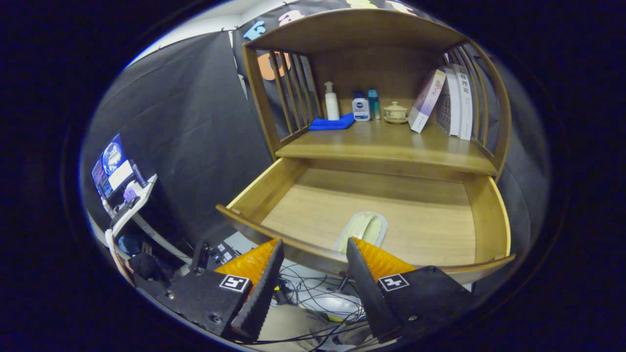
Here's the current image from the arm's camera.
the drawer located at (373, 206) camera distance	0.33 meters
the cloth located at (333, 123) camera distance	0.50 meters
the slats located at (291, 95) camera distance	0.44 meters
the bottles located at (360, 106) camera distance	0.50 meters
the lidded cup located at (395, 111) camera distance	0.43 meters
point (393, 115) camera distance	0.44 meters
